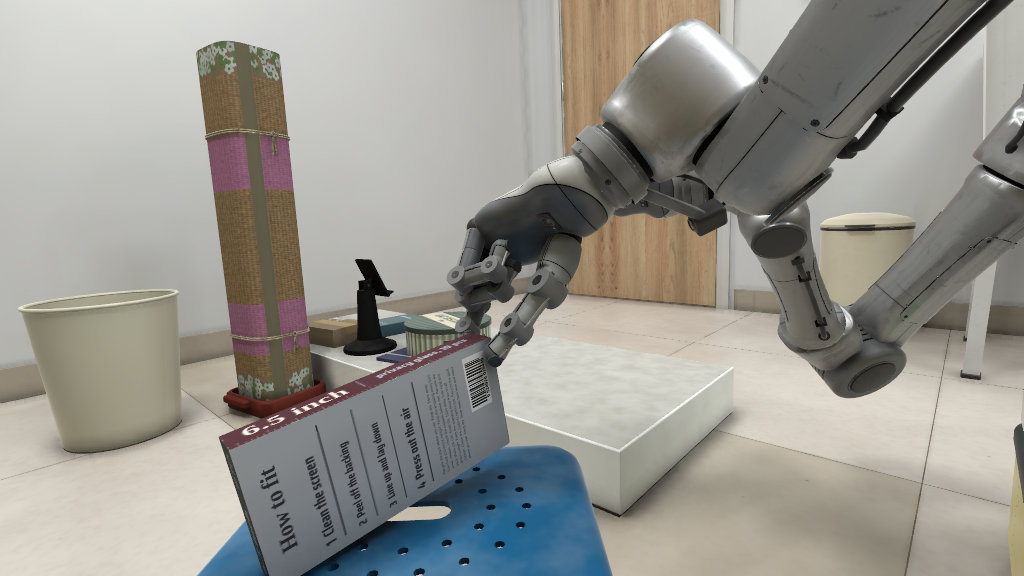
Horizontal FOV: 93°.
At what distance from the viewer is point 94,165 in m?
1.39

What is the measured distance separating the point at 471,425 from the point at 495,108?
2.39m

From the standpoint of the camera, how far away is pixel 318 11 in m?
1.82

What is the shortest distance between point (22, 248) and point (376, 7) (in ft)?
4.78

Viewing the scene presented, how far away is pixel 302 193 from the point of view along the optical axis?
5.971 ft

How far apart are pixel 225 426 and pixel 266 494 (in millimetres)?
953

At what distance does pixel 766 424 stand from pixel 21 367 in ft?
6.02

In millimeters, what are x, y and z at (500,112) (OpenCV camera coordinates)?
(-60, -913, 2541)

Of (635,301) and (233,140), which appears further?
(635,301)

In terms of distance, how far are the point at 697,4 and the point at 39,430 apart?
2508 millimetres

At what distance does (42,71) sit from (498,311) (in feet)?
5.47

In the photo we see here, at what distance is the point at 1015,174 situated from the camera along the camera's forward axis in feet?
1.68

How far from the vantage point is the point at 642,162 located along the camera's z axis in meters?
0.33

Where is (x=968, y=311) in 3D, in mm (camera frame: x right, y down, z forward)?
(1359, 70, 1454)

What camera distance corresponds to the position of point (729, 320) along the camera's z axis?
1.86 metres

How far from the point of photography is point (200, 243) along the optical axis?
158.9cm

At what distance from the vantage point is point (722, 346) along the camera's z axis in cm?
151.3

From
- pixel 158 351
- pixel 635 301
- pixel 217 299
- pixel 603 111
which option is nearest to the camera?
pixel 603 111

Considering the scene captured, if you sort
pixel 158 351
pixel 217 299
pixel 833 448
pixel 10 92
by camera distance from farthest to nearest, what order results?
1. pixel 217 299
2. pixel 10 92
3. pixel 158 351
4. pixel 833 448

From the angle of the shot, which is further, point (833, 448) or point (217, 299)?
point (217, 299)

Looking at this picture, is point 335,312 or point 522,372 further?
point 335,312

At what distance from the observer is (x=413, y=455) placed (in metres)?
0.32

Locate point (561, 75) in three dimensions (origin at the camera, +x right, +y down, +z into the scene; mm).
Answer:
(252, -1084, 2491)
